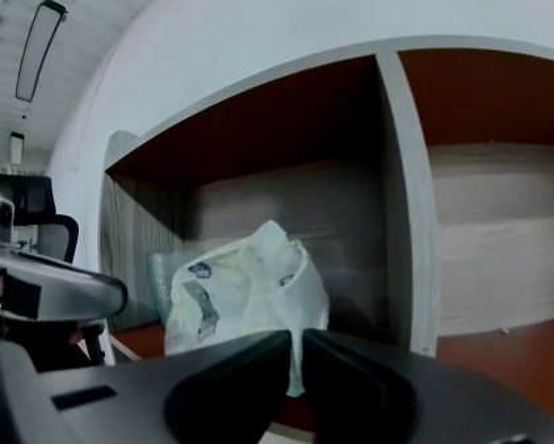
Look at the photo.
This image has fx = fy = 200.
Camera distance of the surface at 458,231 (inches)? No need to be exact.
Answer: 6 inches or so.
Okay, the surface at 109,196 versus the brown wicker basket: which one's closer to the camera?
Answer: I don't see any brown wicker basket in this image.
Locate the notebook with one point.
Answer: I don't see the notebook anywhere in the frame.
